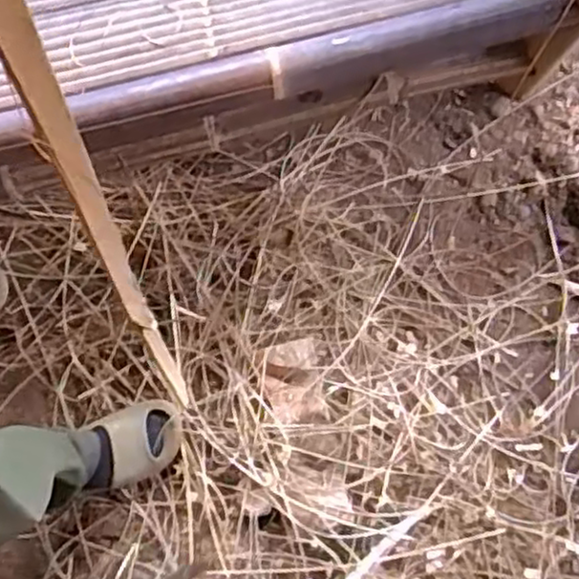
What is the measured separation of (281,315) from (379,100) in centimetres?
39.4

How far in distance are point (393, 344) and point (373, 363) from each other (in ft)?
0.156

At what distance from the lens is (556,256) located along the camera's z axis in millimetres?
1243

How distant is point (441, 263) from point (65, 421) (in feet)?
2.248

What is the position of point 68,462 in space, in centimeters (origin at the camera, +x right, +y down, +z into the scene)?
(-30.4, 23.6, 100.6)

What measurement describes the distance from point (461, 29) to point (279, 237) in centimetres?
46.0

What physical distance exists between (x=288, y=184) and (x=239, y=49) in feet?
1.058

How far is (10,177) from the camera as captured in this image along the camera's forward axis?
1095mm

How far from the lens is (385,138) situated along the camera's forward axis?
4.174 feet

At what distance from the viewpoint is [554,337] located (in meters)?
1.222

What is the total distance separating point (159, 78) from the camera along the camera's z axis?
37.41 inches

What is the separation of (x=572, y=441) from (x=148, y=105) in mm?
860

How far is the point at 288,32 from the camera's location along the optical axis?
965 millimetres

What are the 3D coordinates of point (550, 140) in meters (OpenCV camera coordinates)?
(0.481, -0.273, 1.275)

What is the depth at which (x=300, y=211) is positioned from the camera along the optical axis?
1229mm

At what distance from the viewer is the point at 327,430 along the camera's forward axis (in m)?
1.156

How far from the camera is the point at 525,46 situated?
109.7 centimetres

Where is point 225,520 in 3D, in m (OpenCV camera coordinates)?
(-0.099, 0.358, 1.150)
